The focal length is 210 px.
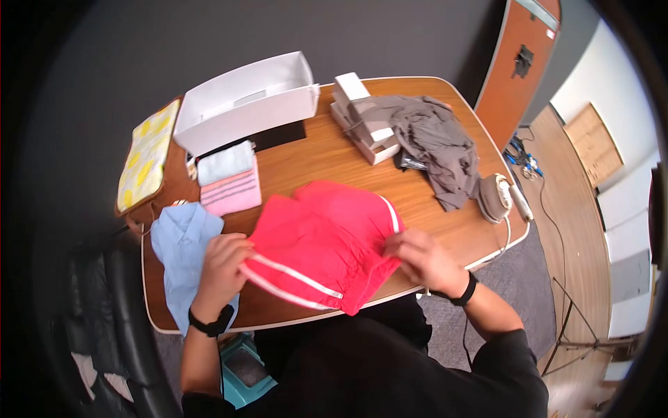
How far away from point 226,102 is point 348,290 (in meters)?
0.66

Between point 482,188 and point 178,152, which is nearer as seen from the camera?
point 178,152

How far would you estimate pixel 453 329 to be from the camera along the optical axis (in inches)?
39.77

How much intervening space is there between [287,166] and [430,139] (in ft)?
1.29

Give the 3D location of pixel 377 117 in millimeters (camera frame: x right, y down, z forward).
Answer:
(93, -252, 502)

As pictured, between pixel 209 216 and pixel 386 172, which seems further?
pixel 386 172

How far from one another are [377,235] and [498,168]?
0.56 m

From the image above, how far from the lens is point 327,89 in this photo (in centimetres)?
65.1

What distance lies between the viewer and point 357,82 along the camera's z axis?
1.649ft

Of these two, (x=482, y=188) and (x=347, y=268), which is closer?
(x=347, y=268)

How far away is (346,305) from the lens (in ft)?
1.11

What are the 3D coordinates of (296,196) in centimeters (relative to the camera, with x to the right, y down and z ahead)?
(-10.5, -4.5, 49.8)

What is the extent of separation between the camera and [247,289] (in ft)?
1.56

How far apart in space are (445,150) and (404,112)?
0.493 ft

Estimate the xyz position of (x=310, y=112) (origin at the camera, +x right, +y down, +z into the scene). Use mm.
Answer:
(-79, -265, 498)

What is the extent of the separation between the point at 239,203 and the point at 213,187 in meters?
0.10

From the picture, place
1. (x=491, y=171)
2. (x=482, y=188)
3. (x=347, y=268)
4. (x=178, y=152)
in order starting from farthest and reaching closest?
(x=491, y=171) → (x=482, y=188) → (x=178, y=152) → (x=347, y=268)

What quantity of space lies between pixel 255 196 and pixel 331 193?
7.95 inches

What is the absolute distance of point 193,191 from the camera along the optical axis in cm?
49.7

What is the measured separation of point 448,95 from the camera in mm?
670

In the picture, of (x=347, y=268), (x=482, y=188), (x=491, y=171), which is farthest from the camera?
(x=491, y=171)

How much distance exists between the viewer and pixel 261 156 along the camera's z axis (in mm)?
587

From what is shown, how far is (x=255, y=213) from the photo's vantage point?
0.52 meters
